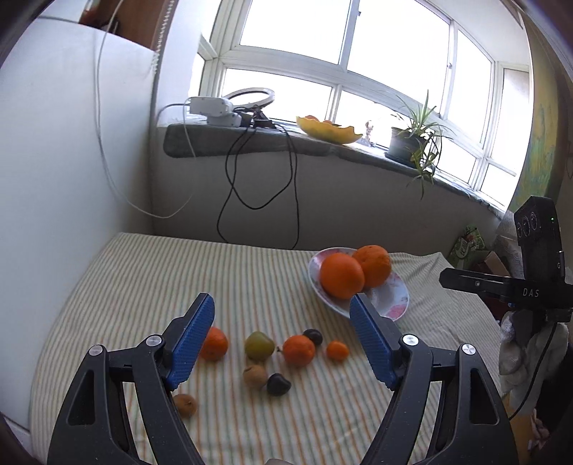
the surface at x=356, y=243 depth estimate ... 69.6 centimetres
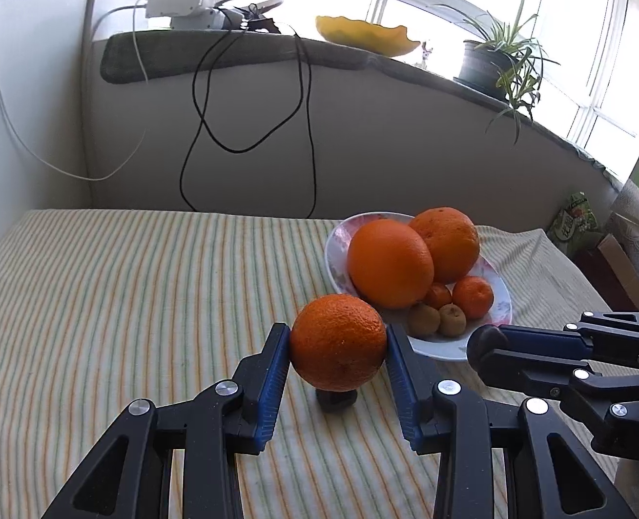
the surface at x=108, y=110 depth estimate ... 34.6 centimetres
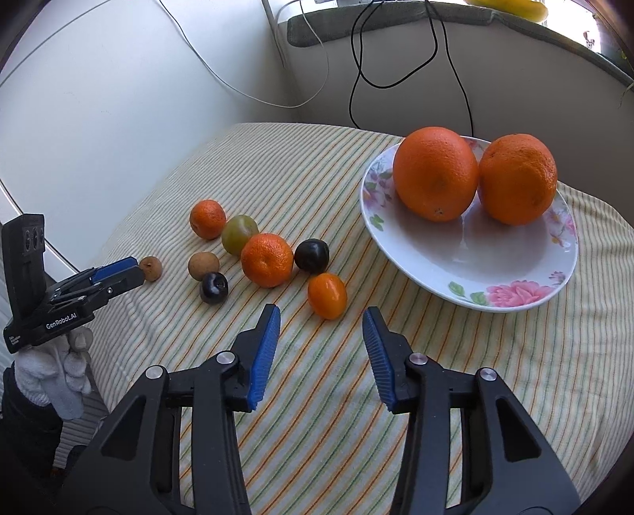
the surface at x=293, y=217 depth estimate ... 21.9 centimetres
